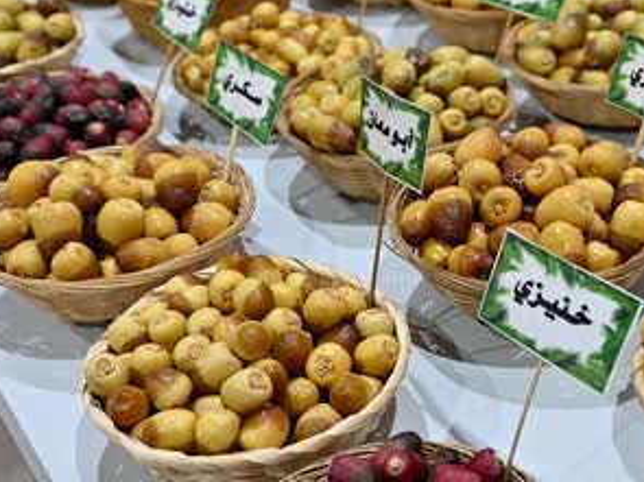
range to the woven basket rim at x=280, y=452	106 centimeters
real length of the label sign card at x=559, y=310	10 centimeters
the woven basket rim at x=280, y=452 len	20 centimeters
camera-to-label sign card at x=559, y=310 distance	106 centimeters
